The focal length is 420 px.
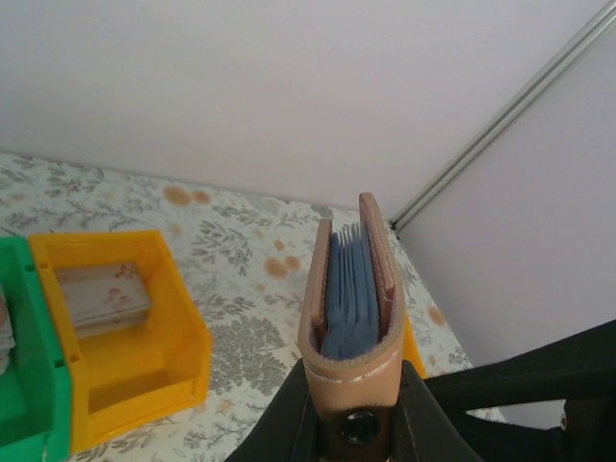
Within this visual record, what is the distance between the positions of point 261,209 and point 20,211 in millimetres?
338

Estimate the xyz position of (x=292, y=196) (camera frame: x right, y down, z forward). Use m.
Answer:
(-0.028, -0.065, 0.795)

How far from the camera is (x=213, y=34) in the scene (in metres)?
0.500

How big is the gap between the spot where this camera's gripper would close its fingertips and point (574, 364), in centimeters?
6.9

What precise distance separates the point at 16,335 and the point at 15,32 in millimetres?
293

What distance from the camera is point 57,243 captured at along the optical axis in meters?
0.396

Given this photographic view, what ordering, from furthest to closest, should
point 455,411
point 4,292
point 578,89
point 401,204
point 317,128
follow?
point 401,204 > point 578,89 > point 317,128 > point 4,292 > point 455,411

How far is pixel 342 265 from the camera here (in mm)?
97

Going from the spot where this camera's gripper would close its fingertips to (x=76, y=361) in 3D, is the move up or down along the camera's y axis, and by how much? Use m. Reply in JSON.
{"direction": "down", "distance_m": 0.065}

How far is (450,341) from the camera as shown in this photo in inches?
30.95

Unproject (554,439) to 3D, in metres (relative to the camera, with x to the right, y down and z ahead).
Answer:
(0.087, 0.074, 0.139)

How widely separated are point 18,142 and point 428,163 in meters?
0.696

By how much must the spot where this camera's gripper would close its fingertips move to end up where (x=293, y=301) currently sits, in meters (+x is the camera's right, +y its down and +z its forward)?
(-0.031, 0.070, 0.529)

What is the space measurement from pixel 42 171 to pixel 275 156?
0.319m

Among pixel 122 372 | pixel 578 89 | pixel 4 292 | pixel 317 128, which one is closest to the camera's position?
pixel 4 292

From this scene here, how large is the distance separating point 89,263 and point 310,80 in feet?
1.219

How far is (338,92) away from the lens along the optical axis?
63.7cm

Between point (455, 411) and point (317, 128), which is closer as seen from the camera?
point (455, 411)

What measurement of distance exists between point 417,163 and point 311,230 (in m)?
0.278

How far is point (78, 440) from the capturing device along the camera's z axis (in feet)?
1.107

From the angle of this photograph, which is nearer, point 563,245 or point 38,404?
point 38,404

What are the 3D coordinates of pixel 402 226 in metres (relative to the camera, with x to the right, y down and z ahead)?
(0.234, -0.011, 1.004)

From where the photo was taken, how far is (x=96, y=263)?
0.440 metres

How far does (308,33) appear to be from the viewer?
1.773 feet

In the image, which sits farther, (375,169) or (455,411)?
(375,169)

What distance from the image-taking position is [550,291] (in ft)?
2.448

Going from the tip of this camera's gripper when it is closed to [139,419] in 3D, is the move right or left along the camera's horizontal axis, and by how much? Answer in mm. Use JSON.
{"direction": "left", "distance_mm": 156}
